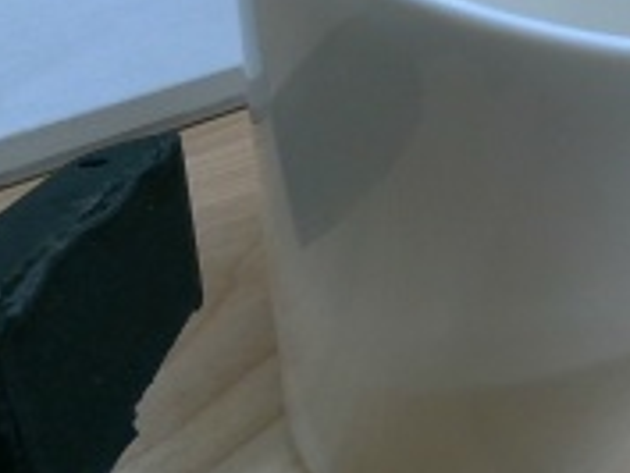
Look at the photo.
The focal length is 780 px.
Hey, which is nearer the camera, the white cup located at (564, 136) or the surface at (258, 264)?
white cup located at (564, 136)
Give the depth of the surface at (161, 80) relative to the camera. (in inches)
7.7
From the camera's point of view, is the surface at (236, 346) or the surface at (382, 197) farther away?
surface at (236, 346)
I'd like the distance from the camera to the surface at (432, 37). (in inches)
2.3
